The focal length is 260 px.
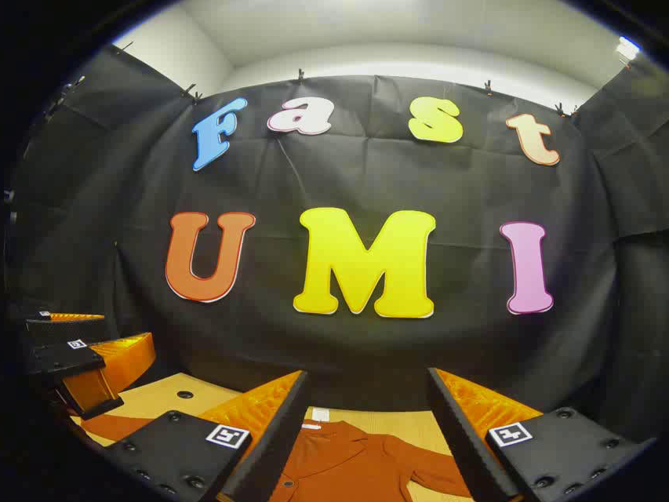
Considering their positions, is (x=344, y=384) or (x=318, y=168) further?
(x=318, y=168)

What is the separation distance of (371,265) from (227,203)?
46.8cm

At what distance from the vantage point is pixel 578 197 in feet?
1.76

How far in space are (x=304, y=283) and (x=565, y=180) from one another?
3.143 feet

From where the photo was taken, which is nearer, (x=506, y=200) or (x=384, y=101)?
(x=506, y=200)

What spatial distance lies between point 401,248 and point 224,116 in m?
0.86

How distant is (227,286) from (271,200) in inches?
11.81

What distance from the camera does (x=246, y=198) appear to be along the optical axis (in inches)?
27.55

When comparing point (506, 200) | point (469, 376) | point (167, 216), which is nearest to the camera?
point (469, 376)

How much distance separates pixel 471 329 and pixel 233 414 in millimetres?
636

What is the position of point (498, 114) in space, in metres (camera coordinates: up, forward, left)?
(0.622, 0.683, -0.606)

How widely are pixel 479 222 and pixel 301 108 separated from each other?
73.7cm

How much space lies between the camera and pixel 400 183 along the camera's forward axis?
26.28 inches

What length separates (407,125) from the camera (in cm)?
71.6

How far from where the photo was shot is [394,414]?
543mm

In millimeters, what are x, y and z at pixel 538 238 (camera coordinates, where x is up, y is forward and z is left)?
(50, 560, -595)

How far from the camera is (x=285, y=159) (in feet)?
2.36

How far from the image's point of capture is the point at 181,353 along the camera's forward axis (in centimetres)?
64.1

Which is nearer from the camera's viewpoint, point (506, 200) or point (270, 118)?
point (506, 200)

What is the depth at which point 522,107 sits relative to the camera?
66.4 cm

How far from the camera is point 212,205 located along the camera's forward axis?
2.288ft

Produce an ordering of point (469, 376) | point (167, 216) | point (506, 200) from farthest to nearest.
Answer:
point (167, 216)
point (506, 200)
point (469, 376)

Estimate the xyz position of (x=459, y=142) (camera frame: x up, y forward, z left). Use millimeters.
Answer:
(417, 682, -398)
